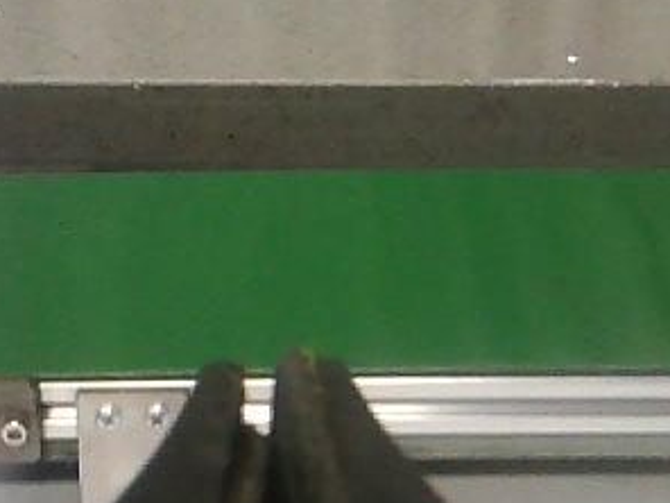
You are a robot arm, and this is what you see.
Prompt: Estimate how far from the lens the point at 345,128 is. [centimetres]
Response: The point at 345,128 sits about 51.3 cm away.

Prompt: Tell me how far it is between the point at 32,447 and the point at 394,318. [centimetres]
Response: Roughly 12.2 cm in a straight line.

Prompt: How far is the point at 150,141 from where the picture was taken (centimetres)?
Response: Around 51.0 cm.

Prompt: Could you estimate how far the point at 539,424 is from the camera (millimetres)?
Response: 351 mm or so.

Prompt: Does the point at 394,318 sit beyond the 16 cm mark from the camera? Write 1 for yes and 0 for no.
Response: 1

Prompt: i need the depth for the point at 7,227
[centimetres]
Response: 41.8 cm or so.

